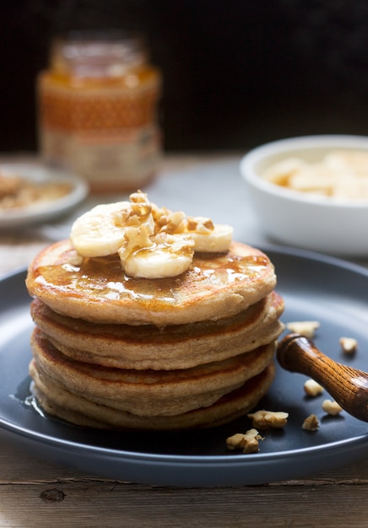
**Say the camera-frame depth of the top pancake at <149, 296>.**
~462mm

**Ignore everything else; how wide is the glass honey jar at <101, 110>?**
~90mm

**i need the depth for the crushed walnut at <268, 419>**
~476mm

